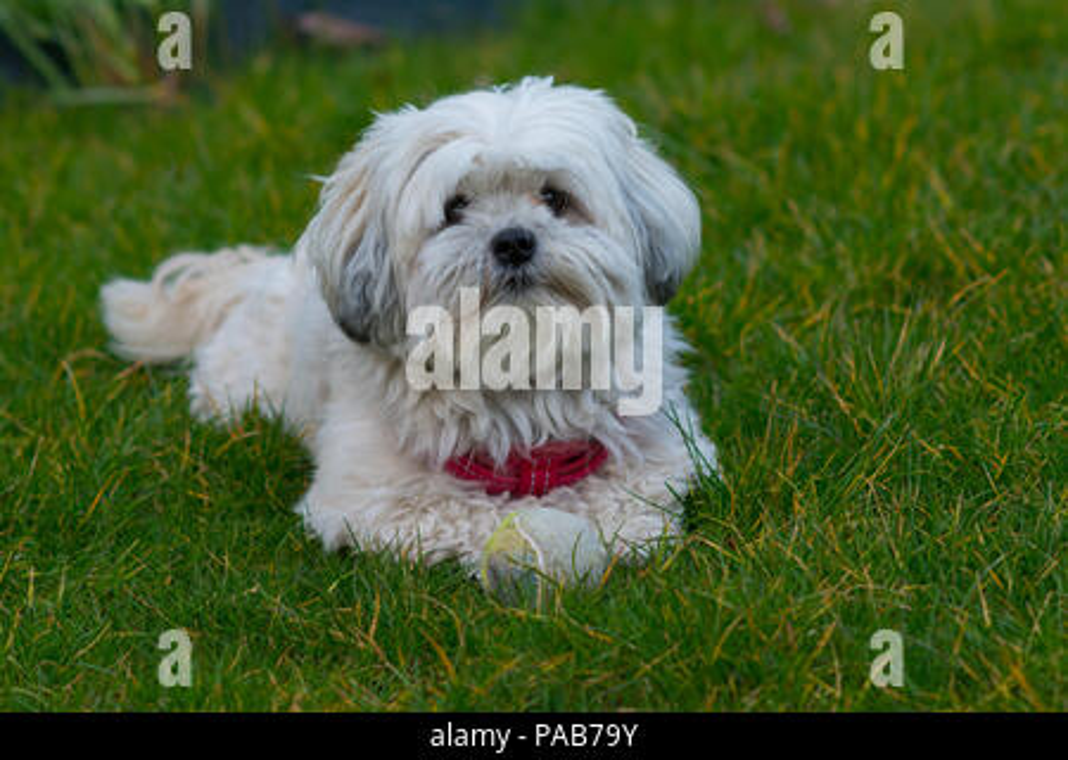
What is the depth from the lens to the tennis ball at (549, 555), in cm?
318.3
